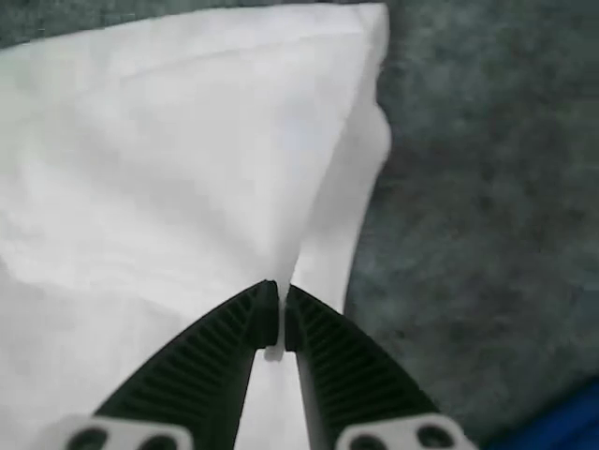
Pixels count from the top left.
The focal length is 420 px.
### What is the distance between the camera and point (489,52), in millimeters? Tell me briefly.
The range from the camera to point (489,52) is 161 mm.

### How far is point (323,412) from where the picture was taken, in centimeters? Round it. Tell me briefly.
The depth of point (323,412) is 8 cm.

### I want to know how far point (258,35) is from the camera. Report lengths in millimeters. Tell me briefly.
Point (258,35) is at a depth of 157 mm.

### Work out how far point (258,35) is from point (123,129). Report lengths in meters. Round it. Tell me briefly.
As the crow flies, point (258,35) to point (123,129) is 0.06 m.

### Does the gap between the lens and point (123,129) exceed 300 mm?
No.

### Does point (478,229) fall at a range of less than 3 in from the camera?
No.

